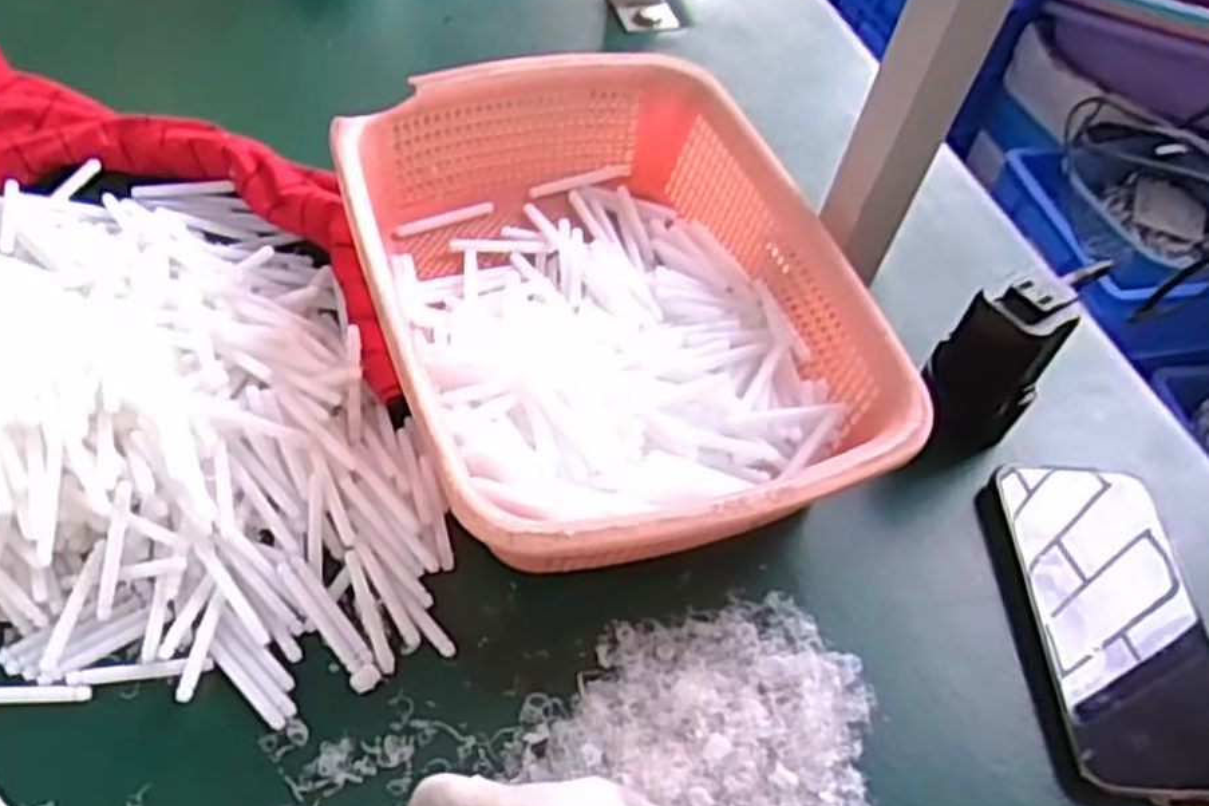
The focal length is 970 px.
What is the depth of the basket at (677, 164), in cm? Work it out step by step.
Endpoints: (525, 57), (720, 540)
True size ≈ 26.0 cm
Size in pixels = √((720 − 525)² + (540 − 57)²) = 521 px
Distance from the camera = focal length × true size ÷ size in pixels = 970 × 26.0 ÷ 521 = 48.4 cm
